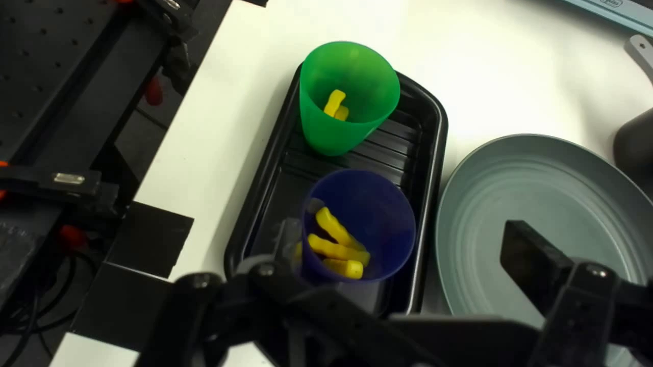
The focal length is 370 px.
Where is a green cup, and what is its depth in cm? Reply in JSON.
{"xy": [356, 97], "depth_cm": 33.5}
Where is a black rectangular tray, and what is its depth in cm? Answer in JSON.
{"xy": [277, 203], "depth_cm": 31.7}
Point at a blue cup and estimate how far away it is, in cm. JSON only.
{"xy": [379, 219], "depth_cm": 28.4}
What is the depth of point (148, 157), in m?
0.320
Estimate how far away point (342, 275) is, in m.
0.257
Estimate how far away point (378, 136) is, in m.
0.363
